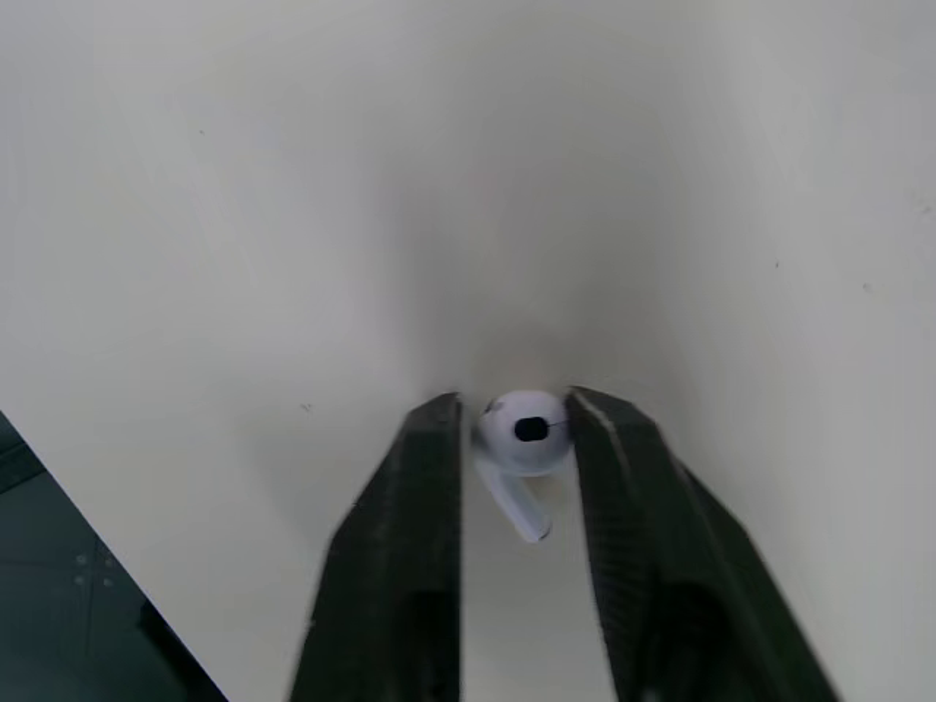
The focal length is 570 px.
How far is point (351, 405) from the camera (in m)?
0.10
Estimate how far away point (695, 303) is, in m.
0.10
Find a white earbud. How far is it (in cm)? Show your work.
Location: (524, 424)
Endpoints: (476, 460), (557, 469)
Apparent size = √((557 − 476)² + (469 − 460)²) = 81 px
Physical size ≈ 1.4 cm
Depth = focal length × physical size ÷ apparent size = 570 × 1.4 ÷ 81 = 9.9 cm
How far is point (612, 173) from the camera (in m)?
0.09
